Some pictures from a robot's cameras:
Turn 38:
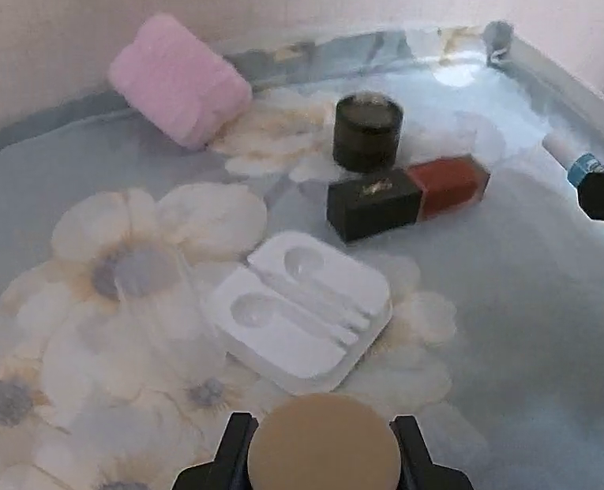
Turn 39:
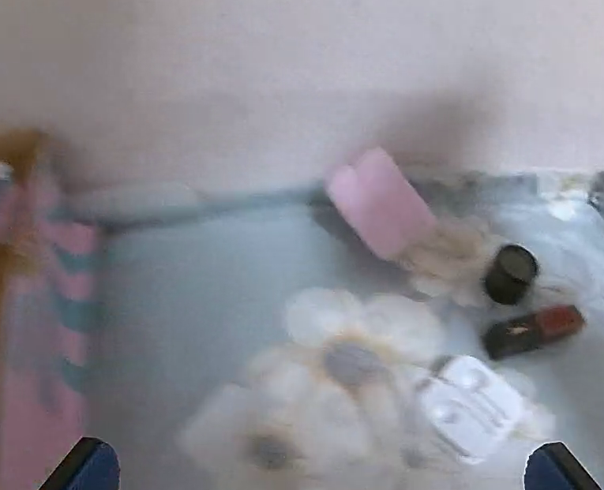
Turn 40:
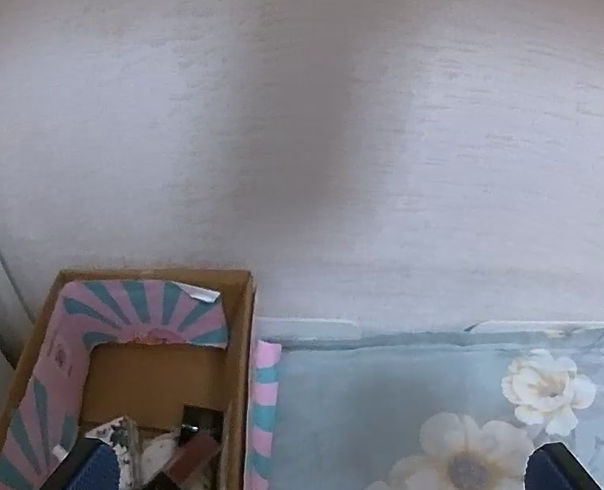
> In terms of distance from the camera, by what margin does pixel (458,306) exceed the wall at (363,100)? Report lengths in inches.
4.8 inches.
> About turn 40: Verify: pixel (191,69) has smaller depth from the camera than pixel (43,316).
Yes.
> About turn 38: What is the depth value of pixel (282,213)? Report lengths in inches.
9.5 inches.
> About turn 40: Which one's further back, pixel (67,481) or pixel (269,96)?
Pixel (269,96).
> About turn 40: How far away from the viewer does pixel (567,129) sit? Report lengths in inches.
11.2 inches.
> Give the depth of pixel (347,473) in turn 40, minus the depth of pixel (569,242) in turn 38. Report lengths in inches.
5.5 inches.
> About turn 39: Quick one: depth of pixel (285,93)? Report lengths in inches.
11.8 inches.
